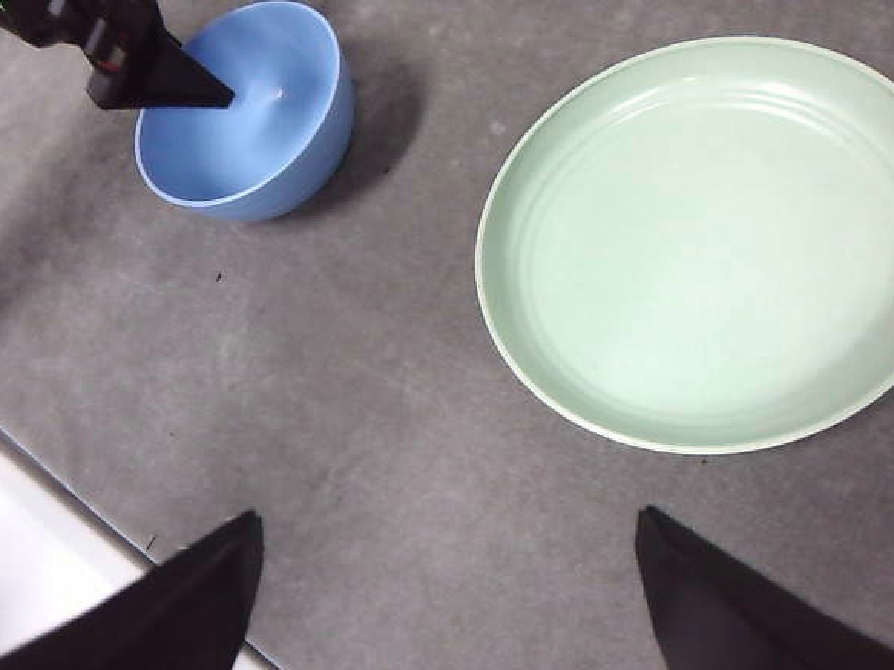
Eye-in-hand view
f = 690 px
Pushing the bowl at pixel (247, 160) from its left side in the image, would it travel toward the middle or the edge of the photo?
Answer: The middle.
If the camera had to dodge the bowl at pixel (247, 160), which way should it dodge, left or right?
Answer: Right.
